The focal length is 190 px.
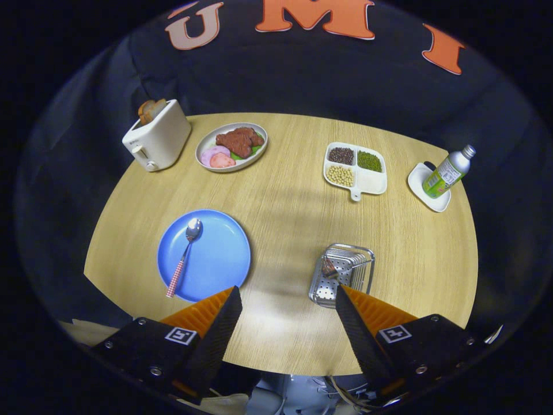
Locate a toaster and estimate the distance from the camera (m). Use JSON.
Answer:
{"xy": [157, 141], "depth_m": 0.382}

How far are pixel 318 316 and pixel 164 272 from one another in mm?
306

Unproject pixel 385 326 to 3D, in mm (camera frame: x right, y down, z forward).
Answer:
(58, 74, 69)

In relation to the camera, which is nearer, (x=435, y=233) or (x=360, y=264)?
(x=360, y=264)

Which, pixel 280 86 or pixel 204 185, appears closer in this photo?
pixel 204 185

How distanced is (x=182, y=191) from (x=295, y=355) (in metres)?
0.474

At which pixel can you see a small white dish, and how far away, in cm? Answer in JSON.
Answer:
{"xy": [417, 180], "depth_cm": 37.8}

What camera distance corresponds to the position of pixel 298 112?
1.964 ft

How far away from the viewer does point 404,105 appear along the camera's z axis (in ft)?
1.371

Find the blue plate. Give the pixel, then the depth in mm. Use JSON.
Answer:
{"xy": [221, 259], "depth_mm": 330}

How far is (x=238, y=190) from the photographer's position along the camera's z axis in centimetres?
41.3

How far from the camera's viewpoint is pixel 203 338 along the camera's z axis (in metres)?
0.068

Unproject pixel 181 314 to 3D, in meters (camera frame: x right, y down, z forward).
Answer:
(-0.062, 0.077, 0.090)

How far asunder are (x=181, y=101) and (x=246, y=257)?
34.42 inches

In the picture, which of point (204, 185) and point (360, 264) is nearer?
point (360, 264)

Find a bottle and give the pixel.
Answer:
(448, 172)

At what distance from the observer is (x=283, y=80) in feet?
1.590

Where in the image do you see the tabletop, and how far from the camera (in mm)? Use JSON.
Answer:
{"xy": [290, 219], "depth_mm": 366}

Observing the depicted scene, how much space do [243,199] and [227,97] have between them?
1.762ft

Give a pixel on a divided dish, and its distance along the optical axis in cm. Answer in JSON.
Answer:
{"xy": [356, 167], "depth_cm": 39.7}

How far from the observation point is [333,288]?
0.881ft

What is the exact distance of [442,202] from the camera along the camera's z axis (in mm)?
337

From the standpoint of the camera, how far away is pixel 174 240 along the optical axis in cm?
35.2
